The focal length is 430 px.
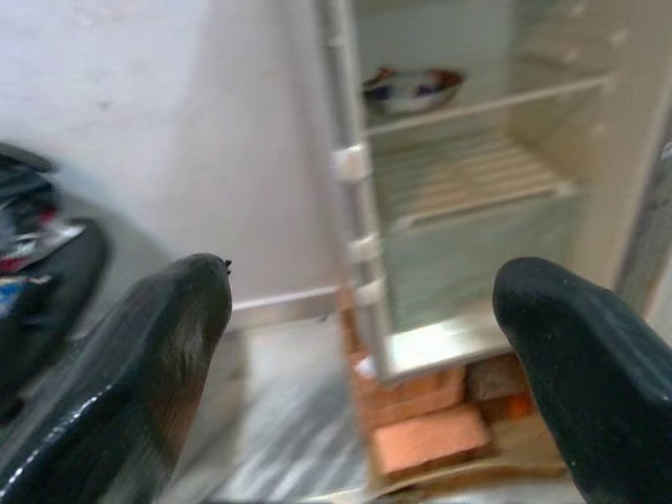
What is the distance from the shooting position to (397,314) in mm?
813

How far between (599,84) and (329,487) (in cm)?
86.4

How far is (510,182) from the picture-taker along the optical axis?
743 millimetres

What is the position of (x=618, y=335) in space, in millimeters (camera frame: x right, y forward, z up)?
(43, 65, -12)

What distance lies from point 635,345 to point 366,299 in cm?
58.7

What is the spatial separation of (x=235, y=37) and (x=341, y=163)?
493mm

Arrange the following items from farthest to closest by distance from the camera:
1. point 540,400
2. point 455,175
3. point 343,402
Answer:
point 343,402
point 455,175
point 540,400

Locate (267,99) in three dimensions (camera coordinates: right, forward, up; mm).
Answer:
(-148, 891, 326)

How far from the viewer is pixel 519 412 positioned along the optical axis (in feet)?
2.99

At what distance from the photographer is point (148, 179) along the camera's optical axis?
95.3cm

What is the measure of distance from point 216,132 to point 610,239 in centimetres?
78.3

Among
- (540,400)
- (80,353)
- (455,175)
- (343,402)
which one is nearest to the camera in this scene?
(80,353)

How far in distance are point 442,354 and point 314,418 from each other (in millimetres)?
368

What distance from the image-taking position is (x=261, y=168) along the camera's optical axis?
0.97 meters

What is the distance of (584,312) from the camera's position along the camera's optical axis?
2.75 inches

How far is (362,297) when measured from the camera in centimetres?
64.6

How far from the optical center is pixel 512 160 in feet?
2.64

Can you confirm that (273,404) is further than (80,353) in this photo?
Yes

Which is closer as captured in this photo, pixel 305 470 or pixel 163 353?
pixel 163 353

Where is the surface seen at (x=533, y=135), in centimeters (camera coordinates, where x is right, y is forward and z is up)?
(38.5, 83.1, 23.3)

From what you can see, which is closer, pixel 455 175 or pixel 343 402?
pixel 455 175

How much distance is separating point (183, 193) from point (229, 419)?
54.2 cm

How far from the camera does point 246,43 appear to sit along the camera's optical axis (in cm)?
83.8
